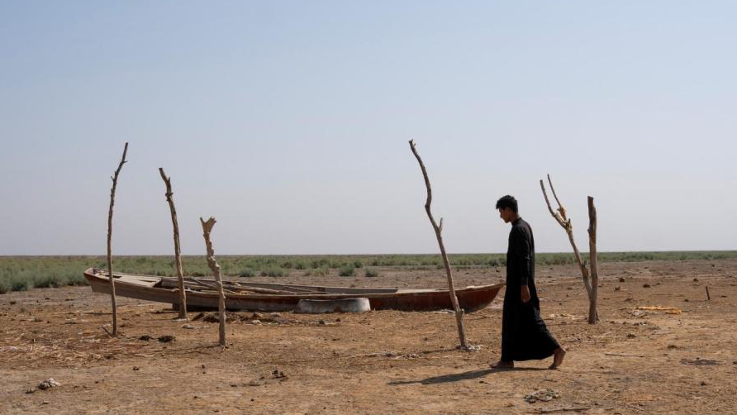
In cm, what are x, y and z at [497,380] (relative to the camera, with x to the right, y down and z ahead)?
(122, 163, 727)

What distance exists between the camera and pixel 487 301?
14.5 m

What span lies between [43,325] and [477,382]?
8475 millimetres

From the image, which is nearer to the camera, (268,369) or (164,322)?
(268,369)

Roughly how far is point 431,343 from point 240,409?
13.9 ft

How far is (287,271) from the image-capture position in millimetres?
38490

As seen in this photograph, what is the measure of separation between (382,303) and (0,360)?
7.18m

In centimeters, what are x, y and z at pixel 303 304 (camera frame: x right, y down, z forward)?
(-118, 177, 1412)

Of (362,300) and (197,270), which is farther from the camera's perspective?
(197,270)

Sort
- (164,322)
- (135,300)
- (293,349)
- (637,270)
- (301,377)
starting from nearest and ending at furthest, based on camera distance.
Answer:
(301,377) < (293,349) < (164,322) < (135,300) < (637,270)

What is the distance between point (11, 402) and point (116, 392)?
0.86m

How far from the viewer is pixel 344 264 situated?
46.7 meters

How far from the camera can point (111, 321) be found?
44.4 ft

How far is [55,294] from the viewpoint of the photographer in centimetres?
2237

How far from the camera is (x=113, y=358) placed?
898 cm

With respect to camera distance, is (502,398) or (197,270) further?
(197,270)

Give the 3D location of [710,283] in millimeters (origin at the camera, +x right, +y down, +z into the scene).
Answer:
(10051, 2250, 22647)

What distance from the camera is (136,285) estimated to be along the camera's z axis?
15.5 m

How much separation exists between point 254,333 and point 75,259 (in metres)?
66.9

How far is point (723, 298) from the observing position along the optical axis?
17.0m

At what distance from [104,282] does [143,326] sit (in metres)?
3.74

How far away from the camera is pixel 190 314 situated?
48.1 ft

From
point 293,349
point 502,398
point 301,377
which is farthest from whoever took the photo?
point 293,349
